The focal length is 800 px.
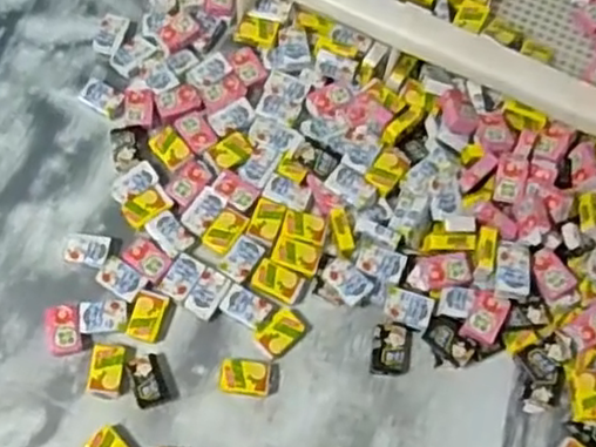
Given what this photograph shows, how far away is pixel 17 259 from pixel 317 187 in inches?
6.98

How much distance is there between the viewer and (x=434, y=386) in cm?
43.9

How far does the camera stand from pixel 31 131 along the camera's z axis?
48.4 centimetres

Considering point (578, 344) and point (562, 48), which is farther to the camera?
point (562, 48)

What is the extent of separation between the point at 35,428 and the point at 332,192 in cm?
20.7

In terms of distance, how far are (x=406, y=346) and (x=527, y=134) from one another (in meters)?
0.143

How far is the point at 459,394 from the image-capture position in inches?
17.29

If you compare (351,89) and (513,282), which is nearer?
(513,282)

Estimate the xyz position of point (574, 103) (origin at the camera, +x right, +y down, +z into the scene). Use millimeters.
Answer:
(153, -67, 455)

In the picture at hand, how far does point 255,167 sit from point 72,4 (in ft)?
0.568

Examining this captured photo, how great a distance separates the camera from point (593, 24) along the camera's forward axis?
0.508m

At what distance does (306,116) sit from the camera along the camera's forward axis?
0.491 m

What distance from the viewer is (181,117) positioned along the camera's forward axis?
48.3 cm

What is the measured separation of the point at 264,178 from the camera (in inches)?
18.54

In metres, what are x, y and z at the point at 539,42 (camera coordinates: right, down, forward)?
(0.146, -0.110, 0.495)

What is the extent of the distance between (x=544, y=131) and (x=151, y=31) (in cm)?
24.9

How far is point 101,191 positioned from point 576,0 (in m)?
0.320

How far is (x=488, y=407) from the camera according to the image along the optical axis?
43.8 centimetres

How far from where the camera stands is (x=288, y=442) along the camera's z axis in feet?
1.391

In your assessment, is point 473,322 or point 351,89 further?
point 351,89

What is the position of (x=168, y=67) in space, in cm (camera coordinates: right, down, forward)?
(-8.1, -9.7, 49.7)
